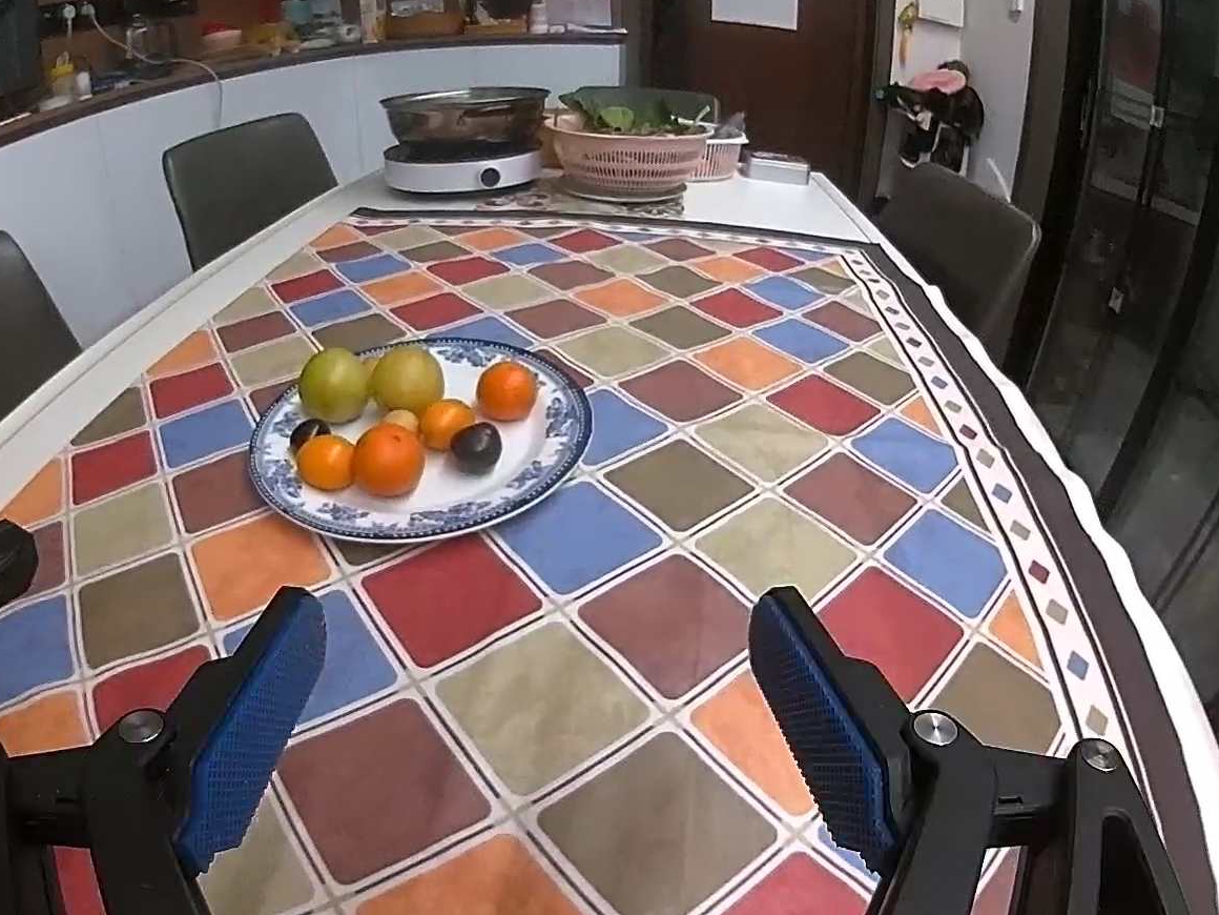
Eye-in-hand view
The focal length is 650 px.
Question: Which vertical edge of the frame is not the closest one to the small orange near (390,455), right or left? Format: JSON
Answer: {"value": "right"}

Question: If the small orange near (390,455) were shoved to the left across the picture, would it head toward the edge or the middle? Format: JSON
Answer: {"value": "the edge"}

